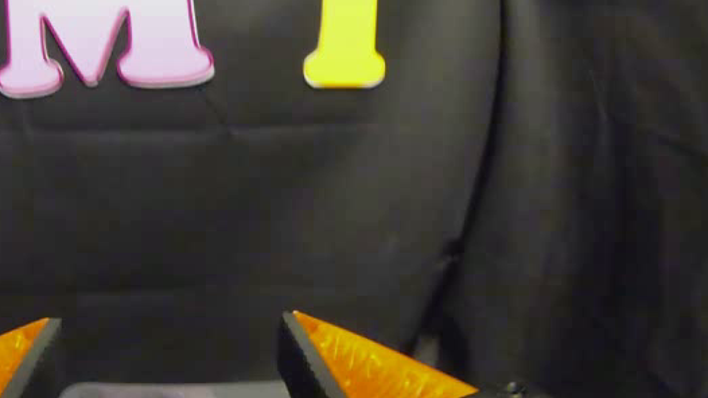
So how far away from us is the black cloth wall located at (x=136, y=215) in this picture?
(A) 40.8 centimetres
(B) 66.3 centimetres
(B) 66.3 centimetres
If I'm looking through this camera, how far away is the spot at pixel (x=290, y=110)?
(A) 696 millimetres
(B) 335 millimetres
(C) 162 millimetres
(A) 696 millimetres
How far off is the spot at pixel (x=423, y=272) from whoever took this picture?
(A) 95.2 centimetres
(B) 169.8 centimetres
(A) 95.2 centimetres
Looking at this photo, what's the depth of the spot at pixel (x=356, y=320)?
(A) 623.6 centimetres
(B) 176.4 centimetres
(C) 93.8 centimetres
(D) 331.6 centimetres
(C) 93.8 centimetres
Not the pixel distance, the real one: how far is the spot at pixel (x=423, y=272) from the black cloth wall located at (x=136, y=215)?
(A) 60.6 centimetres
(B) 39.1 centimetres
(A) 60.6 centimetres
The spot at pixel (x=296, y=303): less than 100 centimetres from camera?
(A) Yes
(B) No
(A) Yes
